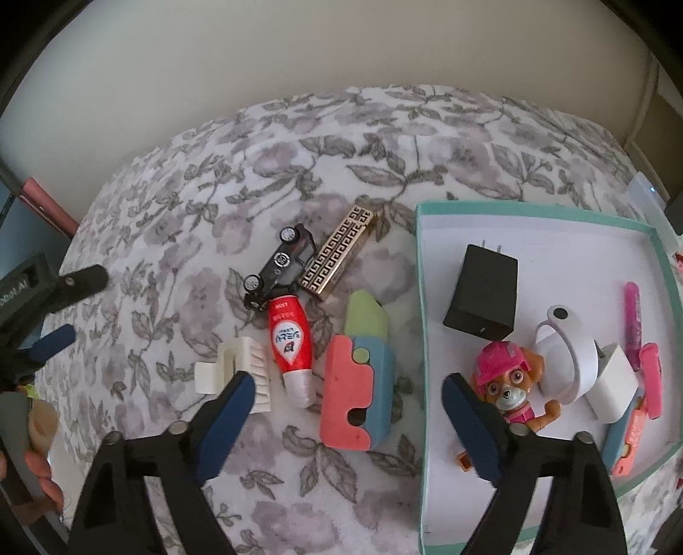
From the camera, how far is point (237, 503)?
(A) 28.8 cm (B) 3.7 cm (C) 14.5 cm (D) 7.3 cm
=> (C) 14.5 cm
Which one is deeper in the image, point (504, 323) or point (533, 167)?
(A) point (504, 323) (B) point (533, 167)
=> (B) point (533, 167)
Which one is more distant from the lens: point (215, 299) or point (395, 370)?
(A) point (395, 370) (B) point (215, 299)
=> (B) point (215, 299)
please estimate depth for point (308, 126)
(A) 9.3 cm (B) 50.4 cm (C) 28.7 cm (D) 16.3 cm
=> (C) 28.7 cm
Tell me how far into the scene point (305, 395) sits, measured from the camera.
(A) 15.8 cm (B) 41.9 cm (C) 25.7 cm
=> (A) 15.8 cm
